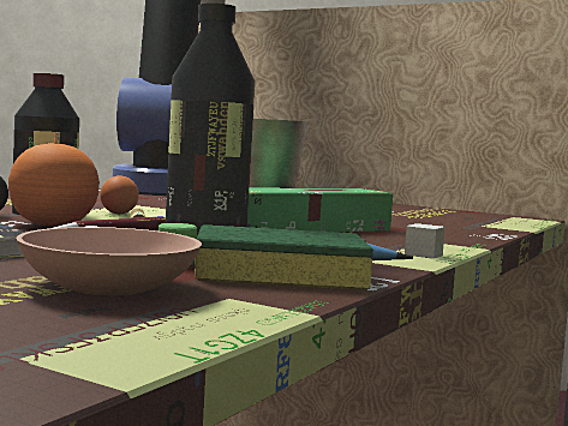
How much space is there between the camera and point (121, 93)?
1046 mm

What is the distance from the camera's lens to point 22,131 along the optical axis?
73.5cm

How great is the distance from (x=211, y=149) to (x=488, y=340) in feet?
2.063

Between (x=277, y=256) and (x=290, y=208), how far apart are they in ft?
0.811

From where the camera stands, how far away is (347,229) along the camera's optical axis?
2.527 feet

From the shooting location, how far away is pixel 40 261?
402 mm

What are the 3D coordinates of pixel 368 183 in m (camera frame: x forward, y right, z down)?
(1.159, 0.122, -0.044)

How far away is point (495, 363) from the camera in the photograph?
3.574 ft

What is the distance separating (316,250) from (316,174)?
72.1cm

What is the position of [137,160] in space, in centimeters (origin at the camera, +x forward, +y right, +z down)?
(107.2, -20.2, -7.3)

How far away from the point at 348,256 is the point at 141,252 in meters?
0.128

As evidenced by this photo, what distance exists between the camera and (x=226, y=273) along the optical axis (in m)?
0.480

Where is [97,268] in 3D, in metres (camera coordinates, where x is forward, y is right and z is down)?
(0.394, -0.095, 0.028)

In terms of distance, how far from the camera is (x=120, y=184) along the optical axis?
78.3cm

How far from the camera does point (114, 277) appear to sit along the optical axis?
1.312 feet

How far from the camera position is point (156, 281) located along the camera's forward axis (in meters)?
0.417
